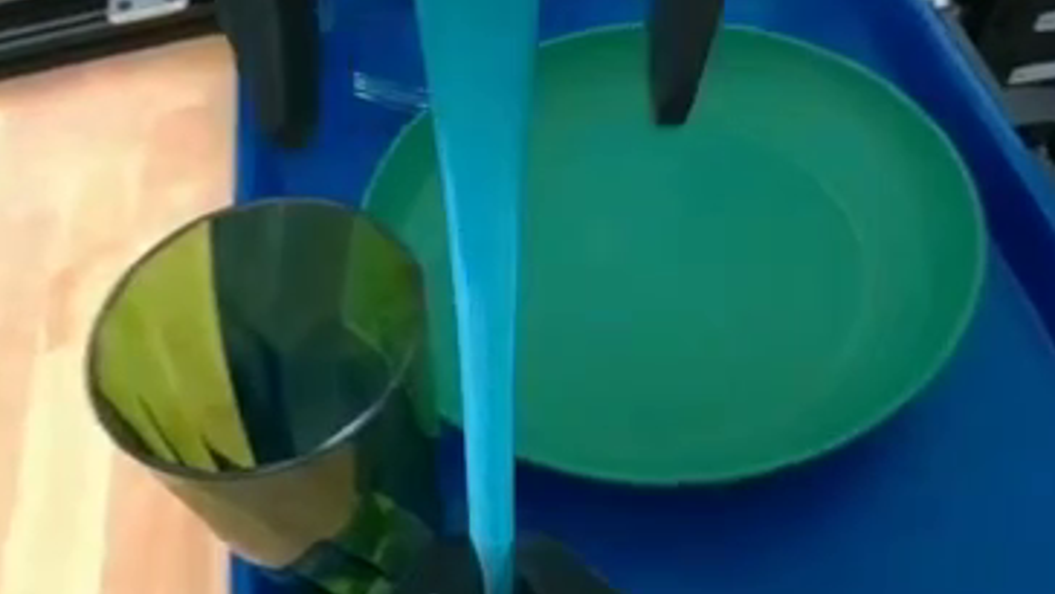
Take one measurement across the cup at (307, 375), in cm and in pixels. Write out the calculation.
Real span ≈ 8.3 cm
Endpoints: (192, 505), (413, 259)
Span in the image = √((413 - 192)² + (505 - 259)²) = 331 px
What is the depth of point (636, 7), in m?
0.53
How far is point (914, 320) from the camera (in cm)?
36.0
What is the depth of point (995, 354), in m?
0.37
